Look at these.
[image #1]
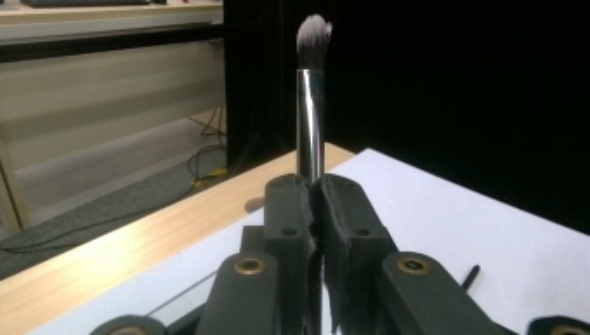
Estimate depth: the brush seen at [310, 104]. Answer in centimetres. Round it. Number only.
12
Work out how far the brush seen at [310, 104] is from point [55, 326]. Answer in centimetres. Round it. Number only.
31
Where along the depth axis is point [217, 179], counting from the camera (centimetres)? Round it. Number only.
183
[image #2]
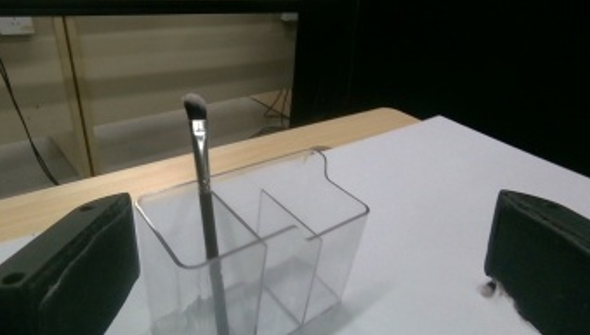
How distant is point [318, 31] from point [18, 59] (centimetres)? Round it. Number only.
97
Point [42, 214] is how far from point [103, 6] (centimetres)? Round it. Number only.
70
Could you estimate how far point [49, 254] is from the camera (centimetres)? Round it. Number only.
6
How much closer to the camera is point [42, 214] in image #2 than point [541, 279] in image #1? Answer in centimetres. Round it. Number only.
8
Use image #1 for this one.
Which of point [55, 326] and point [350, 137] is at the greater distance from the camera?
point [350, 137]
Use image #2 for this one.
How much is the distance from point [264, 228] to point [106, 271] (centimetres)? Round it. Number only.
18
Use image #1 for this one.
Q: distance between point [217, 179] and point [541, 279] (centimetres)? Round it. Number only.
155
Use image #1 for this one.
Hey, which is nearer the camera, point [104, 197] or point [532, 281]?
point [532, 281]
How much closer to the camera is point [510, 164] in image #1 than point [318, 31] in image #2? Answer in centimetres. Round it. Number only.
32
